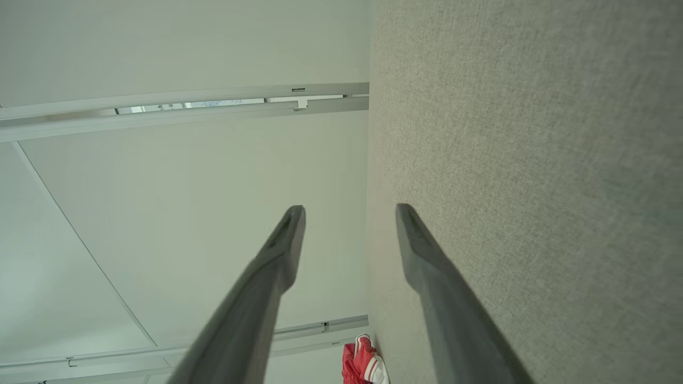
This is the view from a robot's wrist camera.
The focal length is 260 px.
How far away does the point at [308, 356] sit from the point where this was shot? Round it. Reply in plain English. From the viewpoint of this photo, the point at [308, 356] is 107 cm away.
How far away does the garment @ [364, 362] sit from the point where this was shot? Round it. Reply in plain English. From the viewpoint of this photo, the garment @ [364, 362] is 51 cm away.
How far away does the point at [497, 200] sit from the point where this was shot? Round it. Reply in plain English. From the viewpoint of this photo, the point at [497, 200] is 16 cm away.
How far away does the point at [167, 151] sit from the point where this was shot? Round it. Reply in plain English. From the viewpoint of this photo, the point at [167, 151] is 72 cm away.
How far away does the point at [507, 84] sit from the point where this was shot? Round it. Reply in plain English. From the viewpoint of this photo, the point at [507, 84] is 14 cm away.
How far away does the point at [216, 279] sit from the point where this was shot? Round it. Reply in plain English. From the viewpoint of this photo, the point at [216, 279] is 96 cm away.
